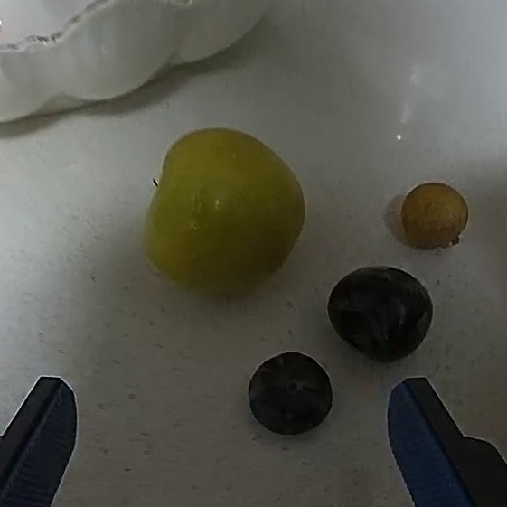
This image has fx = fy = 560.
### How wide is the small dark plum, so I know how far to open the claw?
I'd estimate 2.2 cm.

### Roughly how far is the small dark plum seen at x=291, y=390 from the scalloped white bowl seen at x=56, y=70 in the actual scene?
Straight line: 12.9 cm.

